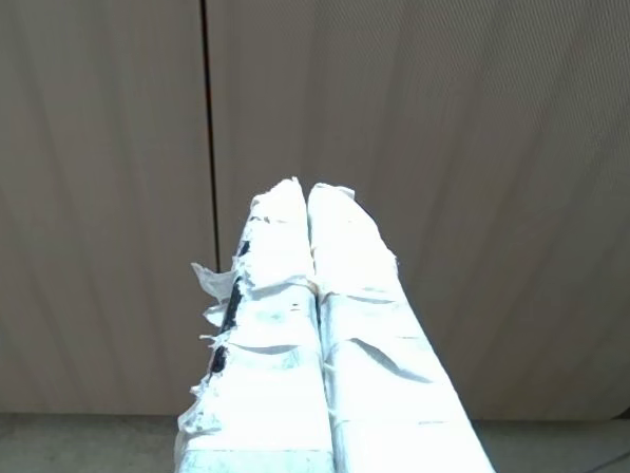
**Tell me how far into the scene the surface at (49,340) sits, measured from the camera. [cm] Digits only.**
58.8

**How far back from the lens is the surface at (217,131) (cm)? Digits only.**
40.3

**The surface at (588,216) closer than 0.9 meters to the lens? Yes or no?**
yes

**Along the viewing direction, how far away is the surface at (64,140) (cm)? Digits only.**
40.2

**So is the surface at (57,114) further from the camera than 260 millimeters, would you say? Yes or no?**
yes

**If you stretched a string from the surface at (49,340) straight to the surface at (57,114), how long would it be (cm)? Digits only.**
27.4

